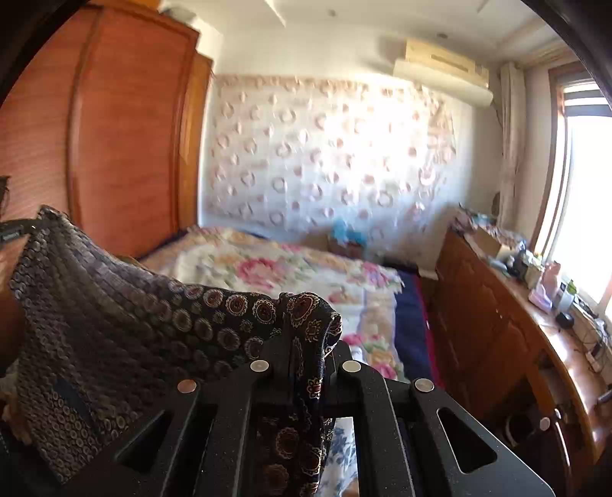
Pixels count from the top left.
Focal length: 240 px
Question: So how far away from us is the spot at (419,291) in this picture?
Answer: around 116.4cm

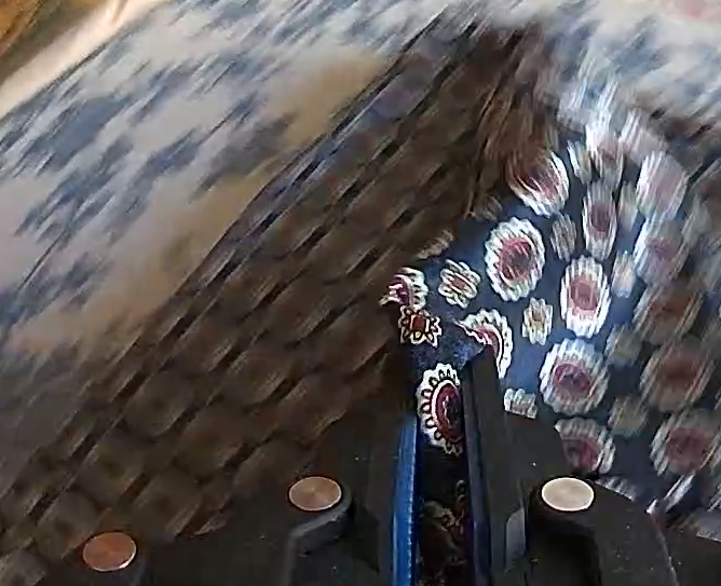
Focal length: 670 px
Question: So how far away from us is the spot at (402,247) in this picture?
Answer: around 18.5cm

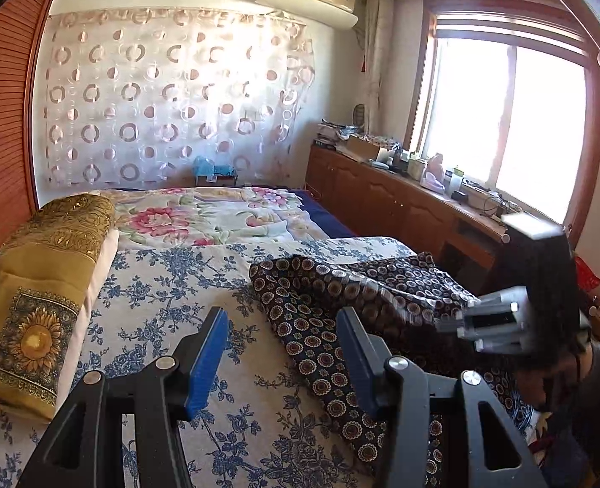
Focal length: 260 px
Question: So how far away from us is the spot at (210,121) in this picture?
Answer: around 172.5cm

